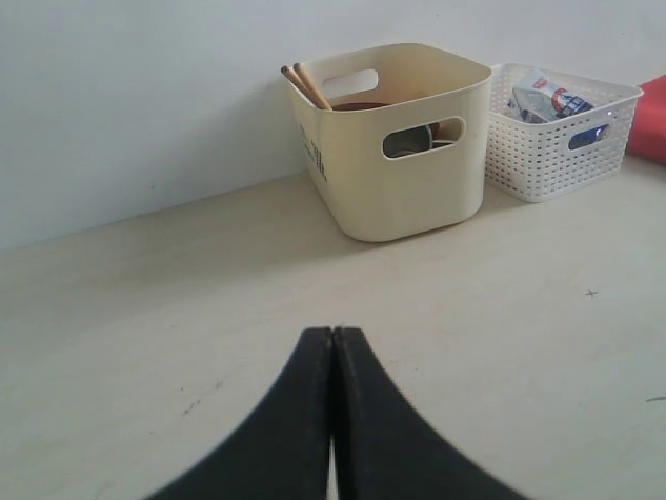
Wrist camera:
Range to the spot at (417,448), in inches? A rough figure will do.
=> 3in
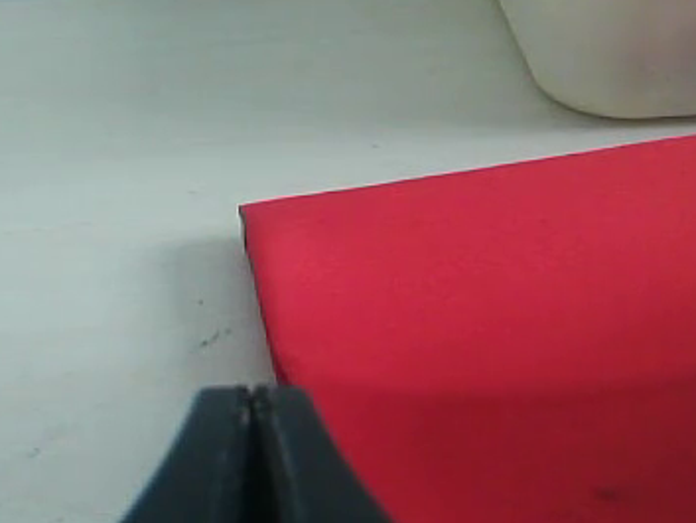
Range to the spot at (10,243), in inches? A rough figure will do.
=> 17in
